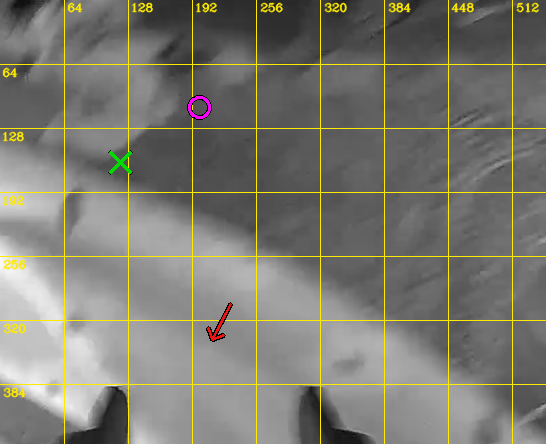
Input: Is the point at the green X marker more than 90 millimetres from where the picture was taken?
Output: Yes.
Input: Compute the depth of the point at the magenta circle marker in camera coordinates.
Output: 162 millimetres.
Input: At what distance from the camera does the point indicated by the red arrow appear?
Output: 152 millimetres.
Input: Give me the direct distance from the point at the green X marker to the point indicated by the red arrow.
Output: 81 millimetres.
